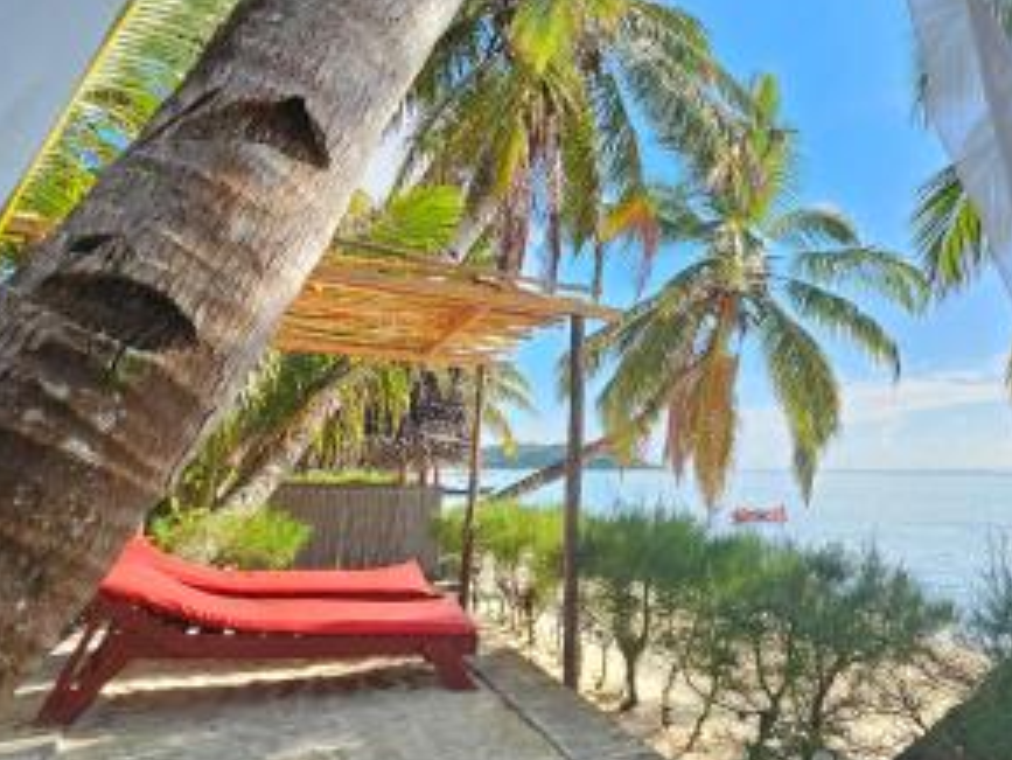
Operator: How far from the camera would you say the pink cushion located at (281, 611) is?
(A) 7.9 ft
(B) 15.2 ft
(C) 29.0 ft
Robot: (B)
